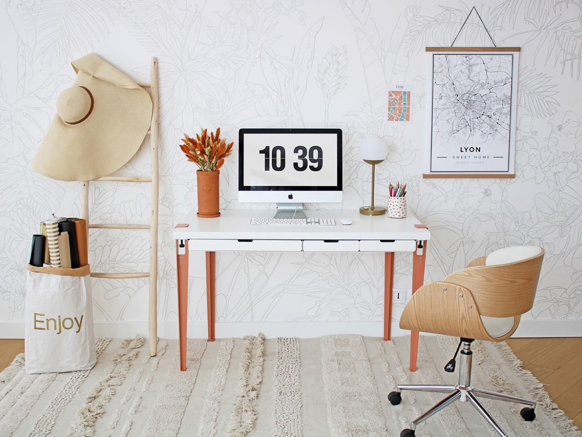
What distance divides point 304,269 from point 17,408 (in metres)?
1.59

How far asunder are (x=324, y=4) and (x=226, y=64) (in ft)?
2.02

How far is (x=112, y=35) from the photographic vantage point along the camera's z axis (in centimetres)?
306

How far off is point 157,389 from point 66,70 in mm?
1754

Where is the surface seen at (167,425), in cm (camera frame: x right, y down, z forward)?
(-52, 87, 239)

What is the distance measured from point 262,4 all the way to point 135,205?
1303 mm

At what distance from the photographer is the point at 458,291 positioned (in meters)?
2.20

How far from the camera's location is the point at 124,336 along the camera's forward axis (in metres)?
3.33

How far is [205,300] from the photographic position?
131 inches

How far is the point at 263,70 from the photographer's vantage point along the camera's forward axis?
10.2 feet

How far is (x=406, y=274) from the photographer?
330 cm

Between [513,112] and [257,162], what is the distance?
4.74 ft

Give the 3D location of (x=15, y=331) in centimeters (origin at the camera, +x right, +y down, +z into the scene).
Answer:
(-160, 66, 332)

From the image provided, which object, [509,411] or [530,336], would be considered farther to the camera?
[530,336]

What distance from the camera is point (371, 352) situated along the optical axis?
312cm

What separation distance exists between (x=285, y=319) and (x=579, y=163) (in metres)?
1.90

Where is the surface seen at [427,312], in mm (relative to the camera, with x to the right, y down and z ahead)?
(553, 382, 2288)

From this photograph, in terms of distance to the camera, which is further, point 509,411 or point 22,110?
point 22,110

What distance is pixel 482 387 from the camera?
2720mm

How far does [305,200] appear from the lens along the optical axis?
10.1ft

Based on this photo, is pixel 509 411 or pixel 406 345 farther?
pixel 406 345
